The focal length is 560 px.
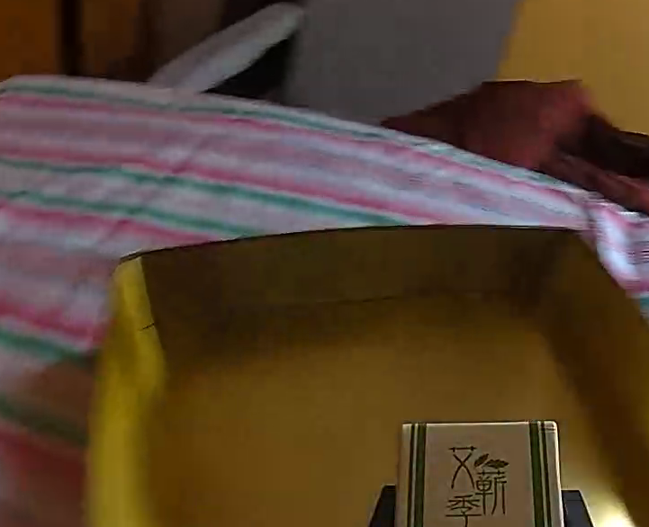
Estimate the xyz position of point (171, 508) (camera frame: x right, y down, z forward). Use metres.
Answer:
(-0.075, 0.106, 0.229)

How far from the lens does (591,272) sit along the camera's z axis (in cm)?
30.8

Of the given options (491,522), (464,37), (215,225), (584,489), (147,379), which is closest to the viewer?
(491,522)

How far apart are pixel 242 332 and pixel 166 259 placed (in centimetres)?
6.1

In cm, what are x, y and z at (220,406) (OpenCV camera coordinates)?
(-5.5, 7.0, 27.4)

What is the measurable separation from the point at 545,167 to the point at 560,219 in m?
0.154

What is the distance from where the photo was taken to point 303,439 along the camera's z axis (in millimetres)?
260

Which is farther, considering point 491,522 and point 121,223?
point 121,223

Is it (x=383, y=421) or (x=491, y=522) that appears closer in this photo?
(x=491, y=522)

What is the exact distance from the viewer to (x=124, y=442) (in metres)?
0.238

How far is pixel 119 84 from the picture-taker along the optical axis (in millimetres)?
601

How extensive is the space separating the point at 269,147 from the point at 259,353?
23.9 cm

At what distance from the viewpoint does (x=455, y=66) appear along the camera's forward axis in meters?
0.925

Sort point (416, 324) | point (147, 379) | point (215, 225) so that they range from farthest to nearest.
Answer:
point (215, 225) > point (416, 324) > point (147, 379)

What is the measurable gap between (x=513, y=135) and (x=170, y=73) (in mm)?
434

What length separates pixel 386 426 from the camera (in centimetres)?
26.7

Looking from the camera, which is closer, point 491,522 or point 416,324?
point 491,522

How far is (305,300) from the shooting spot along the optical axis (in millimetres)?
327

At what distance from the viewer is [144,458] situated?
9.84 inches

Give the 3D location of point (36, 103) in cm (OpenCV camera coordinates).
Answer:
(-34.7, -19.4, 57.0)

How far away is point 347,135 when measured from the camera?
1.679ft

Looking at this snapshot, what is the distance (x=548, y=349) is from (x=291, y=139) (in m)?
0.300

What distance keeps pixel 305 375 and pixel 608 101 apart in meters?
0.833
